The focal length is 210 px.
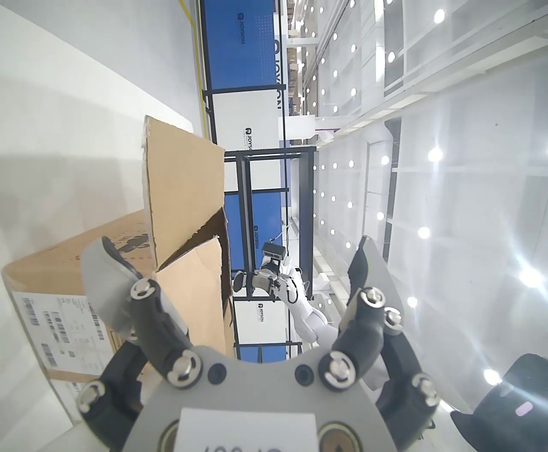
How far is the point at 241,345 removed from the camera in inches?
136.38

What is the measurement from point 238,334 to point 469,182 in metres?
4.85

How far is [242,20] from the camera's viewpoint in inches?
100.72

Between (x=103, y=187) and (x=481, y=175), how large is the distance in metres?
4.99

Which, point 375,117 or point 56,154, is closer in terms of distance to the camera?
point 56,154

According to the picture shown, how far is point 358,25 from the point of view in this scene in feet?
13.74

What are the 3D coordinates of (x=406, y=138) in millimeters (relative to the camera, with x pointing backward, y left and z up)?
(-4389, -3212, 2036)

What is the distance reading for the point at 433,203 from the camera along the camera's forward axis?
3.98 metres

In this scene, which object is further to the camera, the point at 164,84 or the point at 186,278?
the point at 164,84

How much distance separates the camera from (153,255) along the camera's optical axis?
0.17 meters

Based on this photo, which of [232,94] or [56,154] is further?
[232,94]

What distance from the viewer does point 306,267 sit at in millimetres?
1139

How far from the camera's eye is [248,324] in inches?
136.68

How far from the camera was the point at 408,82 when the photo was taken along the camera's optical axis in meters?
3.73

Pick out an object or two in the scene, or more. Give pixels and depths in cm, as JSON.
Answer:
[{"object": "box", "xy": [51, 283], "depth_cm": 17.4}]

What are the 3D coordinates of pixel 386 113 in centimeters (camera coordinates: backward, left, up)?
(-451.0, -284.0, 264.7)

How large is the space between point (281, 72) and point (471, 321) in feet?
17.37

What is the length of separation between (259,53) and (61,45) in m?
3.27
